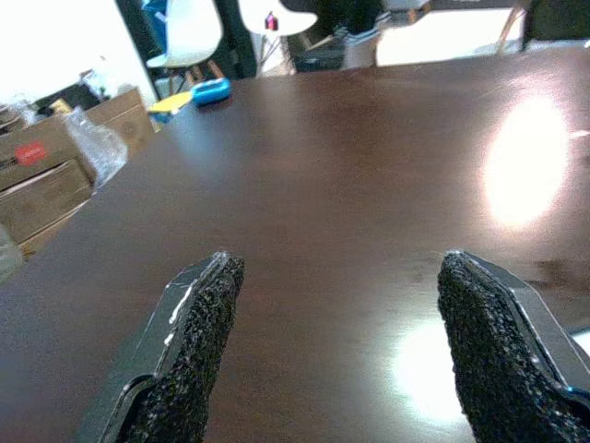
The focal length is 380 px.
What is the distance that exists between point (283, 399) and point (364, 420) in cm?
5.0

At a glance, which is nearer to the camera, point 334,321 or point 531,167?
point 334,321

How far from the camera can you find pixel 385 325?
25.8 cm

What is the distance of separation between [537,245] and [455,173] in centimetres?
12.5

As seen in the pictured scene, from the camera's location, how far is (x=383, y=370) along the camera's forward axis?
0.231 m

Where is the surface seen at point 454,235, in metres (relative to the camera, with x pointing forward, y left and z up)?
(0.319, -0.133, -0.013)

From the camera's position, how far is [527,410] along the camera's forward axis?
0.063 m

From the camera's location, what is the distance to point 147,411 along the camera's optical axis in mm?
63

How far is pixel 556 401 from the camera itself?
0.061m

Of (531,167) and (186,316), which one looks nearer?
(186,316)

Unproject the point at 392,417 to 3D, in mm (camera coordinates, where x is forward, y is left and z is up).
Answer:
(207, -53, -110)

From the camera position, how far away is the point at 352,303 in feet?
0.920

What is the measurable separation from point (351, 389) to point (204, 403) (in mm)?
164

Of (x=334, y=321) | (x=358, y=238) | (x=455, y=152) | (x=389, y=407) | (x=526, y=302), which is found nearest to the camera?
(x=526, y=302)

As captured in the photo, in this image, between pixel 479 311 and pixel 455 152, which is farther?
pixel 455 152

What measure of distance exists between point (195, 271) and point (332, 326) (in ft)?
0.617

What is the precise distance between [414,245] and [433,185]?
92 mm

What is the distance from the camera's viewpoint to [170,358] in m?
0.069

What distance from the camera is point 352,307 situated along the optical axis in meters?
0.277

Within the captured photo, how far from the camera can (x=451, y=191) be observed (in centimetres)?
36.9

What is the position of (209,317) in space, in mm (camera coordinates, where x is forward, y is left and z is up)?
(86, 20, -22)

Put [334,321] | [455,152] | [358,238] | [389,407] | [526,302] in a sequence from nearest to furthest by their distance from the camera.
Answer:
[526,302] → [389,407] → [334,321] → [358,238] → [455,152]
